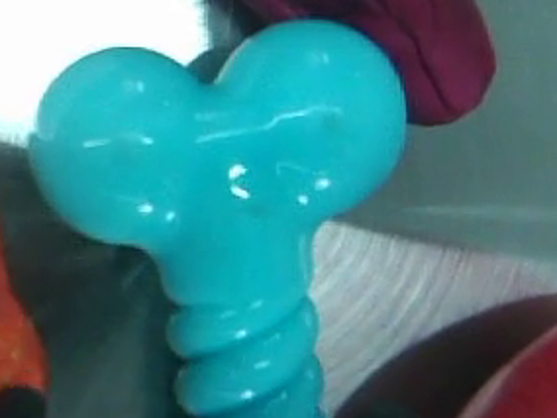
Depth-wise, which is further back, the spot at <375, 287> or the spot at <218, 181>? The spot at <375, 287>
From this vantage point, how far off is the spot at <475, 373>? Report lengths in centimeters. 18.7 cm
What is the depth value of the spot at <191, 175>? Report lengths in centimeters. 13.9 cm
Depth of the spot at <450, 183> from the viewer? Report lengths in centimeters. 18.1 cm
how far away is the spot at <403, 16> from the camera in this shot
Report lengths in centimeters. 15.4 cm
